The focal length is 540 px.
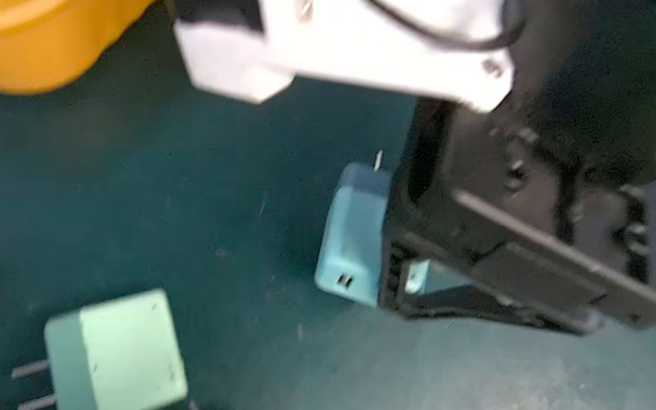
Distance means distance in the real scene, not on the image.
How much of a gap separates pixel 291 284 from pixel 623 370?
15.6 cm

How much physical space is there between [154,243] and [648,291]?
0.605ft

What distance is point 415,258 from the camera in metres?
0.146

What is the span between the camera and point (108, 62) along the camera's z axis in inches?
9.93

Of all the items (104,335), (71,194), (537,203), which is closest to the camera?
(537,203)

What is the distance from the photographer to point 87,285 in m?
0.224

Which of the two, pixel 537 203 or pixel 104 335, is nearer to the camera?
pixel 537 203

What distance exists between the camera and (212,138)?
0.251 meters

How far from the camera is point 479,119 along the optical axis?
120 mm

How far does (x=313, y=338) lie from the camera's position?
23.4 centimetres

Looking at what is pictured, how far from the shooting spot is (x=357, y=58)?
0.392ft

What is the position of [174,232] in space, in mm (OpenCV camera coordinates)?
(-68, 12, 236)

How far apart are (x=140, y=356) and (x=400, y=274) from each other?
10.2cm

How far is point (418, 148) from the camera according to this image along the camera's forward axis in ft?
0.437

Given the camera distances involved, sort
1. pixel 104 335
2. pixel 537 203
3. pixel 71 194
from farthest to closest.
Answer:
1. pixel 71 194
2. pixel 104 335
3. pixel 537 203

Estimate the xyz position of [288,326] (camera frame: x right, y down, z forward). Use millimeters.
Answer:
(-18, 49, 234)

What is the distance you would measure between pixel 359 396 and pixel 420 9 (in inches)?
6.48

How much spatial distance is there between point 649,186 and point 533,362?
0.145 meters

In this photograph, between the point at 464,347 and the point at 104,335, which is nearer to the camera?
the point at 104,335

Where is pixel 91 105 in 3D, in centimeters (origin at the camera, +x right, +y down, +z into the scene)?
(-10.9, -4.2, 24.5)

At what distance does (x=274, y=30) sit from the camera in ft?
0.388

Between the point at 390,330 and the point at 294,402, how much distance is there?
5.1cm
